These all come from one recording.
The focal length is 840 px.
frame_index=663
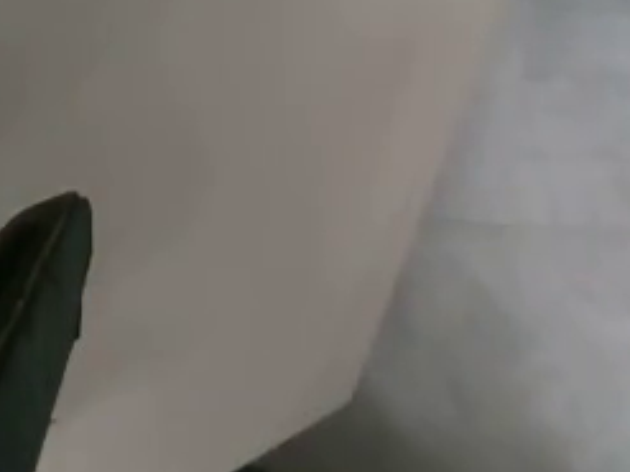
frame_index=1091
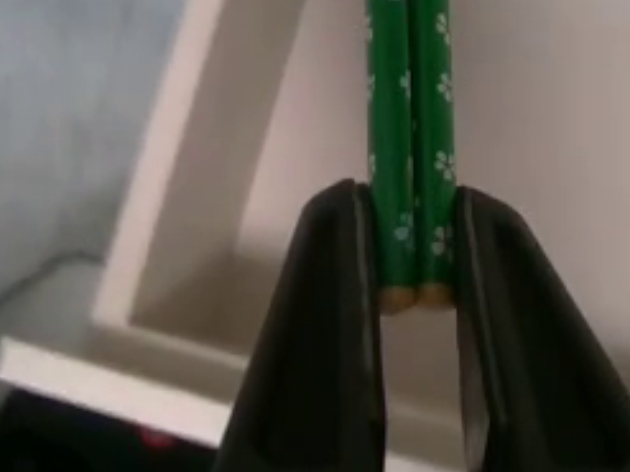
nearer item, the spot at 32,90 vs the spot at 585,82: The spot at 585,82
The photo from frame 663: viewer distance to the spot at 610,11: 71.2 centimeters
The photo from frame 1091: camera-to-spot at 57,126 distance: 99.0 centimeters
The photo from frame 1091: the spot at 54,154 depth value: 98.4 centimeters
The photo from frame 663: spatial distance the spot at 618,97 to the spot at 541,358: 23.2 centimeters
